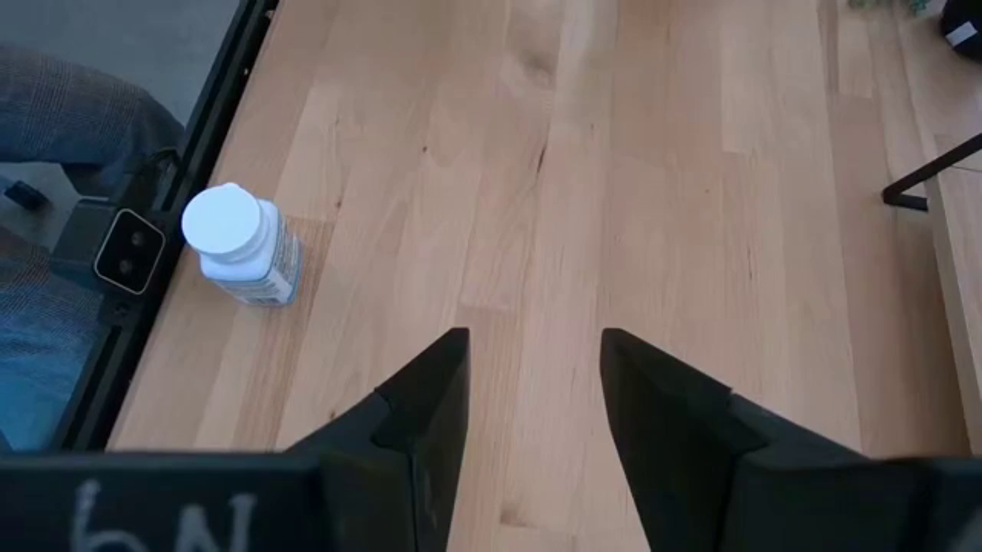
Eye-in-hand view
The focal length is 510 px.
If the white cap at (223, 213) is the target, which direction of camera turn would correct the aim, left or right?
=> left
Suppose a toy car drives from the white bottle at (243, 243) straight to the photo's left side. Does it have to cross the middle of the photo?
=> no
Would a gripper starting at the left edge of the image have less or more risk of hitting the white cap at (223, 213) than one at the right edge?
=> more
